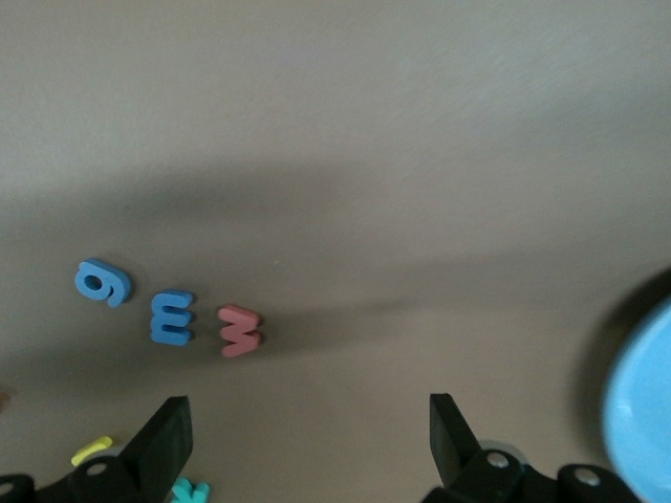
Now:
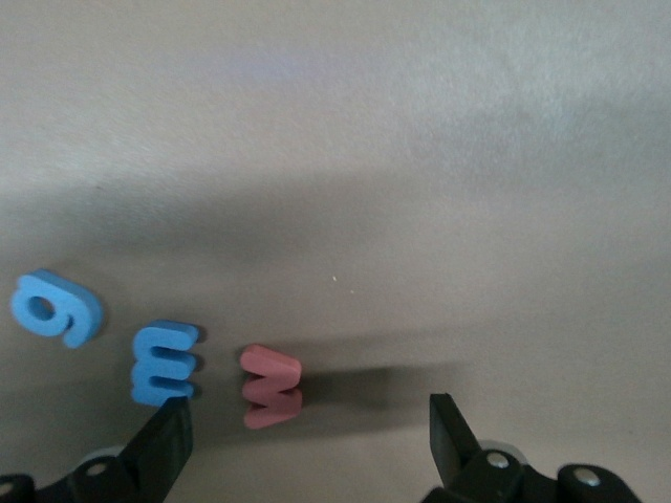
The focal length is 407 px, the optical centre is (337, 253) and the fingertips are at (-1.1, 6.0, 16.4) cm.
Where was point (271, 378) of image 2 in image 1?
[238, 325]
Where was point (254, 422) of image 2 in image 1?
[228, 353]
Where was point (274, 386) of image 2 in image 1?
[240, 329]
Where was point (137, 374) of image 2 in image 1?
[154, 323]
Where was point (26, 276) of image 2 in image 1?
[84, 262]
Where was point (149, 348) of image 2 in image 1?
[161, 306]
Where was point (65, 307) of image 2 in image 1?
[108, 282]
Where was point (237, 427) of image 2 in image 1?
[217, 355]
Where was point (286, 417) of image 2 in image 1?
[249, 349]
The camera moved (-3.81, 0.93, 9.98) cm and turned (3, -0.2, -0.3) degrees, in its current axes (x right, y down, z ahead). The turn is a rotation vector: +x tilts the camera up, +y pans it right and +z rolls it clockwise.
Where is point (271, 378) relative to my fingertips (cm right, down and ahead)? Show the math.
Same point in image 1: (238, 325)
Lens distortion: small
With the camera's turn undone = (238, 325) rotated by (-3, 0.2, 0.3) degrees = (238, 347)
Shift in x = 238 - 271 = -33 px
Pixels from centre = 238 - 337 = -99 px
Depth = (focal length * move right - pixels from centre * move ahead) / shift = (407 * (-3.81) - (-99) * 9.98) / (-33) = (-1550.67 - (-988.02)) / (-33) = -562.65 / (-33) = 17.1 cm
Right of the camera = (x - centre x) * depth / focal length = (271 - 337) * 17.1 / 407 = -2.8 cm
Down from the camera = (y - centre y) * depth / focal length = (378 - 253) * 17.1 / 407 = 5.3 cm
From the fingertips = (right, down, depth) - fingertips = (-2.8, 5.3, 17.1) - (-1.1, 6.0, 16.4) = (-1.7, -0.7, 0.7) cm
Would closing now pinch that exact spot? maybe
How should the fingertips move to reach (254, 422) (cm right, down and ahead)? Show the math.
Same point in image 1: (228, 353)
Lens distortion: small
With the camera's turn undone = (228, 353) rotated by (-3, 0.2, 0.3) degrees = (227, 375)
Shift in y = 375 - 422 = -47 px
Pixels from centre = 375 - 253 = 122 px
Depth = (focal length * move down - pixels from centre * move ahead) / shift = (407 * 0.93 - 122 * 9.98) / (-47) = (378.51 - 1217.56) / (-47) = -839.05 / (-47) = 17.9 cm
Right of the camera = (x - centre x) * depth / focal length = (254 - 337) * 17.9 / 407 = -3.7 cm
Down from the camera = (y - centre y) * depth / focal length = (422 - 253) * 17.9 / 407 = 7.4 cm
From the fingertips = (right, down, depth) - fingertips = (-3.7, 7.4, 17.9) - (-1.1, 6.0, 16.4) = (-2.6, 1.4, 1.5) cm
Would closing now pinch that exact spot? maybe
